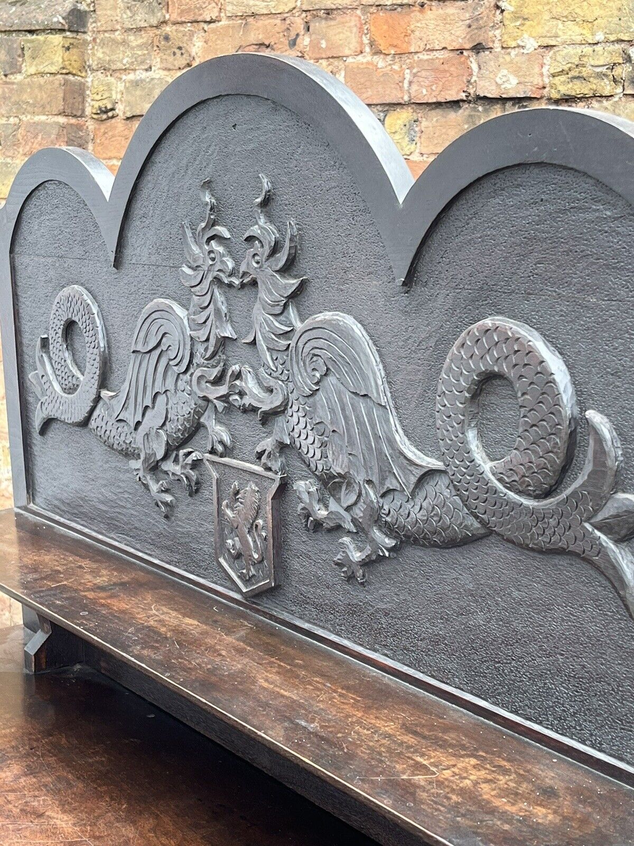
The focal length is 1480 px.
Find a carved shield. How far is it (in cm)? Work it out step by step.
Location: (245, 523)
Edge pixels: (235, 460), (253, 594)
Apparent size = sqrt((253 - 235)^2 + (594 - 460)^2) = 135 px
Actual size ≈ 15.2 cm
Depth = focal length * actual size / apparent size = 1480 * 15.2 / 135 = 166.6 cm
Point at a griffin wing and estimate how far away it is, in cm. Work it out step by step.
Location: (353, 404)
Edge pixels: (309, 320), (406, 493)
Apparent size = sqrt((406 - 309)^2 + (493 - 320)^2) = 198 px
Actual size ≈ 20.2 cm
Depth = focal length * actual size / apparent size = 1480 * 20.2 / 198 = 151.0 cm
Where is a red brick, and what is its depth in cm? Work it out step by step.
Location: (439, 78)
Edge pixels: (409, 87), (471, 70)
Apparent size = sqrt((471 - 409)^2 + (87 - 70)^2) = 64 px
Actual size ≈ 9.8 cm
Depth = focal length * actual size / apparent size = 1480 * 9.8 / 64 = 226.6 cm
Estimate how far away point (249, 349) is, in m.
1.638
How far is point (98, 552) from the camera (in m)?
1.888
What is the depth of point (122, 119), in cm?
265.6
